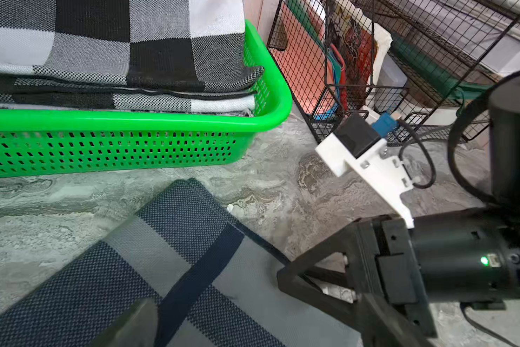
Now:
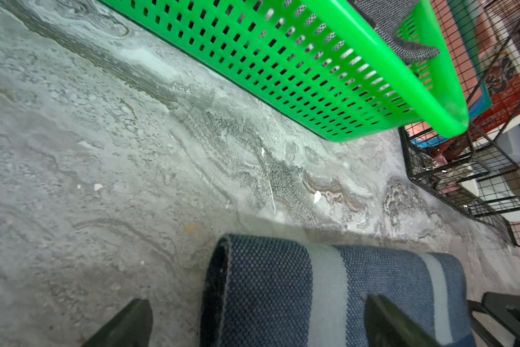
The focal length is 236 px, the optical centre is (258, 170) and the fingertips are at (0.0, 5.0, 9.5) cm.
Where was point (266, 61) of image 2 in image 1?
[144, 151]
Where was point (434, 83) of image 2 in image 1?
[269, 89]
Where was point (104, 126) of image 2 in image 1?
[52, 248]
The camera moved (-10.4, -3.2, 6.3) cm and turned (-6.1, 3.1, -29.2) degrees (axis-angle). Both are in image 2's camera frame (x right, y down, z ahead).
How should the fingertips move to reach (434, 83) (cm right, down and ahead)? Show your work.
In image 1: (269, 89)
Lens distortion: small
Corrected for the turn = (269, 89) rotated by (6.1, -3.1, 29.2) degrees = (303, 75)
Parallax in x = 303 - 434 = -131 px
Pixels from centre = 303 - 258 = 45 px
Depth = (focal length * move right - pixels from centre * move ahead) / parallax = (236 * (-10.4) - 45 * 6.3) / (-131) = (-2454.4 - 283.5) / (-131) = -2737.9 / (-131) = 20.9 cm
Right of the camera: about 15.6 cm
Down from the camera: about -7.2 cm
From the fingertips = (right, down, depth) - fingertips = (15.6, -7.2, 20.9) - (0.0, 5.0, 9.5) = (15.6, -12.2, 11.4) cm
Between the fingers? no
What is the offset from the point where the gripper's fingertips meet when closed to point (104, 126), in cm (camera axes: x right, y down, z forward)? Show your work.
In image 1: (52, 248)
Lens distortion: small
Corrected for the turn = (52, 248) rotated by (6.1, -3.1, 29.2) degrees = (24, 108)
Parallax in x = 24 - 104 = -80 px
Pixels from centre = 24 - 258 = -234 px
Depth = (focal length * move right - pixels from centre * move ahead) / parallax = (236 * (-10.4) - (-234) * 6.3) / (-80) = (-2454.4 - (-1474.2)) / (-80) = -980.2 / (-80) = 12.3 cm
Right of the camera: about -8.1 cm
Down from the camera: about -2.1 cm
From the fingertips = (right, down, depth) - fingertips = (-8.1, -2.1, 12.3) - (0.0, 5.0, 9.5) = (-8.1, -7.1, 2.8) cm
Between the fingers? no
